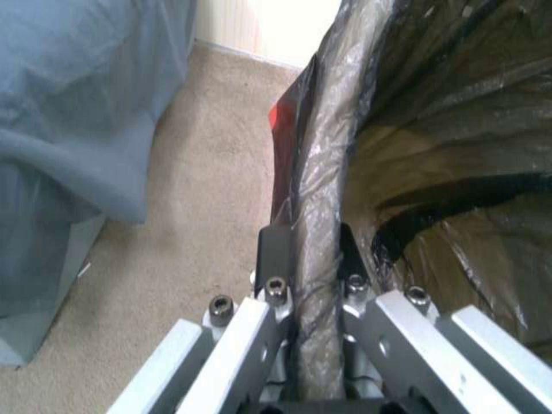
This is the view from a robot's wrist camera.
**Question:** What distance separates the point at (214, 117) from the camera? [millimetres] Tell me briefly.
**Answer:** It's about 659 millimeters away.

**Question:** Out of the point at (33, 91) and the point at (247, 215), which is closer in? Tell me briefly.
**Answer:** That would be the point at (33, 91).

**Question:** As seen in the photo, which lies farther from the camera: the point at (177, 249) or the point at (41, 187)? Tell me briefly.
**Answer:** I think the point at (177, 249).

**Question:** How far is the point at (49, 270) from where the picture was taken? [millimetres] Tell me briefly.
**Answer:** Maybe 288 millimeters.

